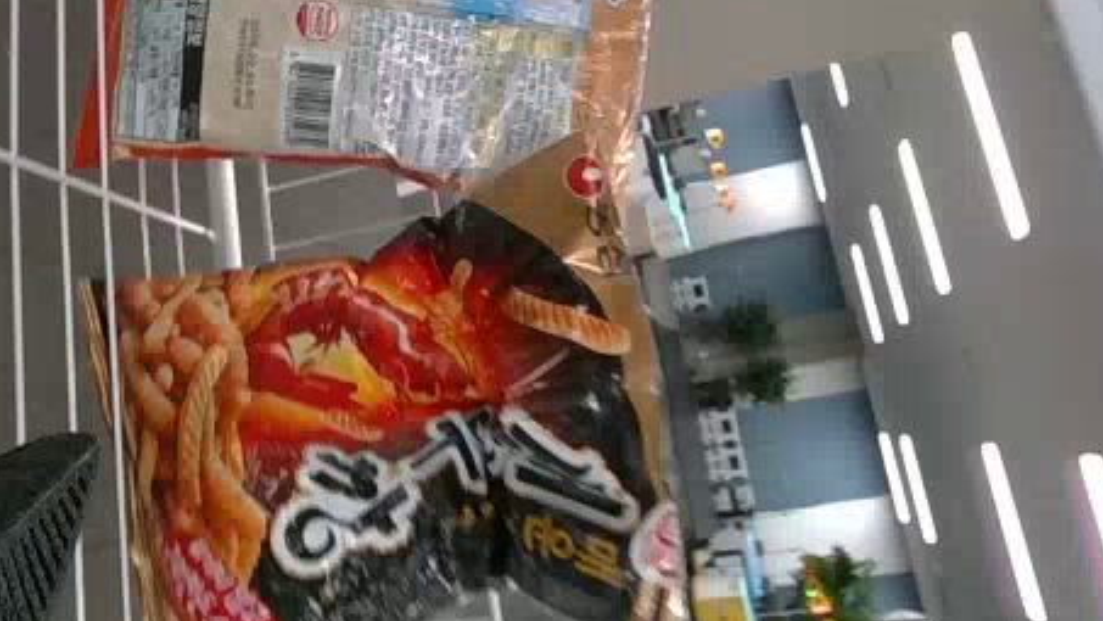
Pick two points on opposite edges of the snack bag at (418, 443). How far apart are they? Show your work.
Real size ~ 16.9 cm
Edges: (134, 500), (660, 396)
Apparent size = sqrt((660 - 134)**2 + (500 - 396)**2) = 536 px
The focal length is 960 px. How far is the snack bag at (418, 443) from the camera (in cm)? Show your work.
Depth = focal length * real size / apparent size = 960 * 16.9 / 536 = 30.3 cm
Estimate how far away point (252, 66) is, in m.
0.350
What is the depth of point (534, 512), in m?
0.292
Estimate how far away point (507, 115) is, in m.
0.369
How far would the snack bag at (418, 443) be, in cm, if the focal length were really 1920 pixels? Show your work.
Depth = focal length * real size / apparent size = 1920 * 16.9 / 536 = 60.5 cm
